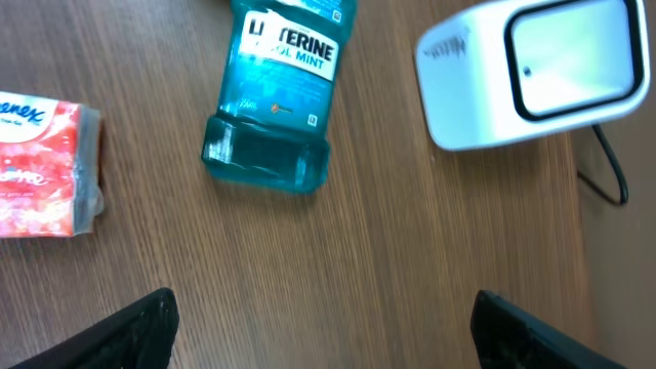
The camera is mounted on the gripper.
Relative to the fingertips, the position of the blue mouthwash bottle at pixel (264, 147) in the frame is higher.
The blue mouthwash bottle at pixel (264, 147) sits 12.2 cm from the gripper's fingertips.
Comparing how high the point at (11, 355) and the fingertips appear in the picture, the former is lower.
